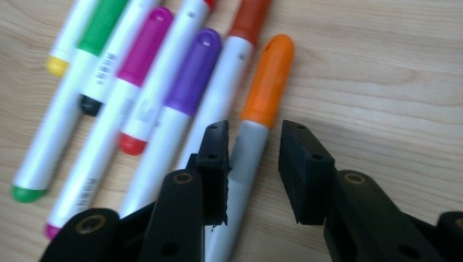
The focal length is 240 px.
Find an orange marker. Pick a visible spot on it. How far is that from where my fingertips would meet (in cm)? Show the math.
Where the fingertips would meet: at (249, 148), depth ≈ 11.2 cm
Orange marker: at (259, 111), depth ≈ 11.1 cm
Ahead = object depth - fingertip depth = 11.1 - 11.2 = -0.1 cm
Right of the fingertips ≈ 0.4 cm
Down from the fingertips ≈ -1.7 cm
Total distance = √(ahead² + right² + down²) = √((-0.1)² + 0.4² + (-1.7)²) = 1.7 cm
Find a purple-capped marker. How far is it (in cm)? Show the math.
Location: (190, 83)
Opposite edges: (158, 119), (185, 131)
Span in the image = √((185 - 158)² + (131 - 119)²) = 30 px
Real span ≈ 1.5 cm
Depth = focal length · real span / span in the image = 240 · 1.5 / 30 = 12.0 cm
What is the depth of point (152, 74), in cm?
12.3
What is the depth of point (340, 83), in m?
0.120
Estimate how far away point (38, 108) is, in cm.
14.8
